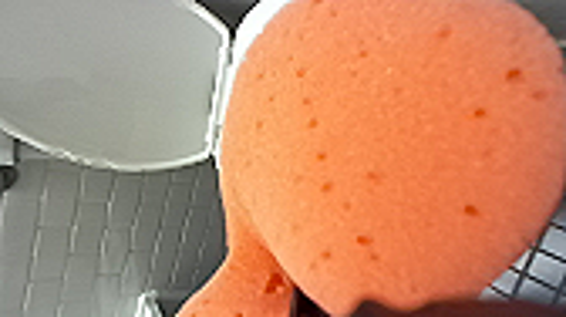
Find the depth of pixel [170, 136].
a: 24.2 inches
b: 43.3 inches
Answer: a
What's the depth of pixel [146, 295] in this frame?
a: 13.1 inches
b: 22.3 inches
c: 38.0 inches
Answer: c
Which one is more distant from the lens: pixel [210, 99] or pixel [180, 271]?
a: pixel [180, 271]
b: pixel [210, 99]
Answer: a
